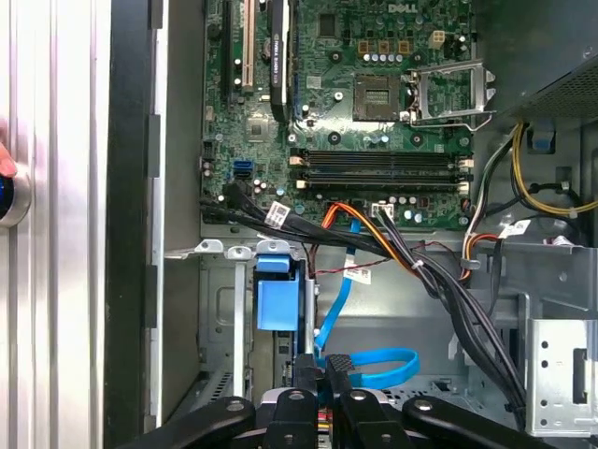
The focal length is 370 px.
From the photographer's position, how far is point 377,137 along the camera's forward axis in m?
0.332

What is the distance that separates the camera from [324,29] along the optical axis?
0.339m

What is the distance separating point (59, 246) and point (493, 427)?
15.32 inches

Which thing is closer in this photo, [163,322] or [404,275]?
[163,322]

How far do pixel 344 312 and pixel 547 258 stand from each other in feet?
0.582

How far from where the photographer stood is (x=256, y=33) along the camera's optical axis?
13.23 inches

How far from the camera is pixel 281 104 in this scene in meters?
0.270

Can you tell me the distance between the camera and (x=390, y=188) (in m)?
0.326

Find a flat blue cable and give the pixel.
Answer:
(374, 359)

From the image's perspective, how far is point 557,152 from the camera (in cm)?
34.4

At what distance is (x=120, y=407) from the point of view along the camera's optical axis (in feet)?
0.592

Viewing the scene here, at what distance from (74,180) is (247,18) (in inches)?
8.91

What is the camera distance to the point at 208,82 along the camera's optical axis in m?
0.338

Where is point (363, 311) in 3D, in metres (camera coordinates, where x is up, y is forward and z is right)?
(-0.078, 0.353, 0.064)

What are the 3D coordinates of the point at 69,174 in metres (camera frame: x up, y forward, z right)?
(0.053, 0.360, -0.223)

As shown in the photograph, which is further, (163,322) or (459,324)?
(459,324)

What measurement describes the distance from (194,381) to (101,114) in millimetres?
269

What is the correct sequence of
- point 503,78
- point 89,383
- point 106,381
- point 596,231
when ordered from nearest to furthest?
point 106,381 → point 503,78 → point 596,231 → point 89,383
